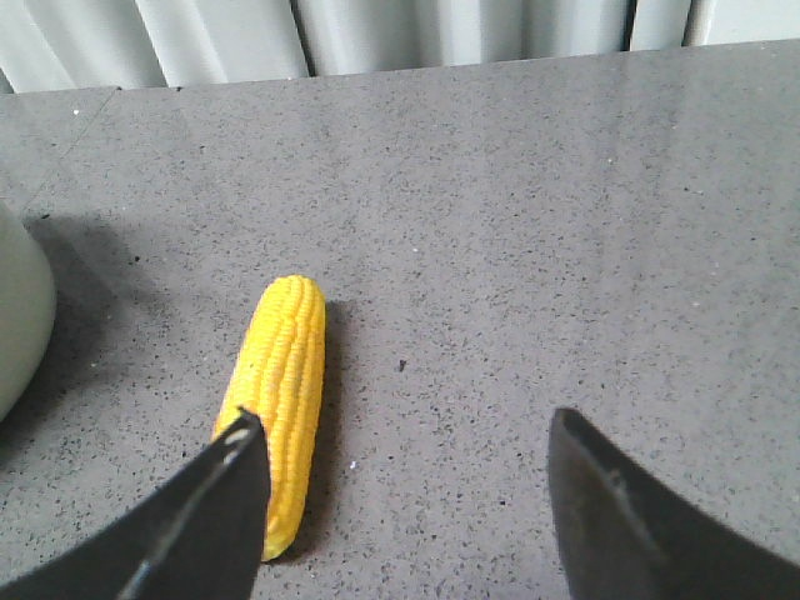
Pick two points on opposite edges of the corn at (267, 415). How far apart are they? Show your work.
True size ≈ 4.9 cm
Opposite edges: (221, 408), (318, 423)
Apparent size = √((318 - 221)² + (423 - 408)²) = 98 px
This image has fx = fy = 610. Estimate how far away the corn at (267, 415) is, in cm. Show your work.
Depth = focal length · true size / apparent size = 610 · 4.9 / 98 = 30.5 cm
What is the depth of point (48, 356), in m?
0.398
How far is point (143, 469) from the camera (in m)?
0.333
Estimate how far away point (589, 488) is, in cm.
9.1
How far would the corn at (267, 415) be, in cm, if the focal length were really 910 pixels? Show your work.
Depth = focal length · true size / apparent size = 910 · 4.9 / 98 = 45.5 cm
